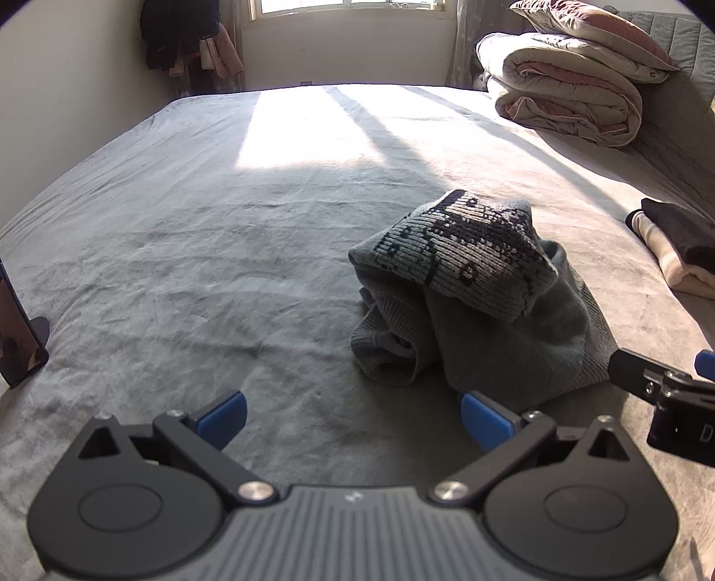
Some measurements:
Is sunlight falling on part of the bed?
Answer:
Yes, it is.
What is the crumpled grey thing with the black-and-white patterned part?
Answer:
It looks like a knitted garment, probably a sweater.
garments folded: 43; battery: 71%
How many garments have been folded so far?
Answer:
So far, 43 garments have been folded.
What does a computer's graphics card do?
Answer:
It produces the images that are shown on the computer's screen.
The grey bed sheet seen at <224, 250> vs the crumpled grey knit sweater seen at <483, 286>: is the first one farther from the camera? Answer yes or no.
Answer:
yes
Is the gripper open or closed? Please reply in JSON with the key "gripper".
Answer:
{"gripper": "open"}
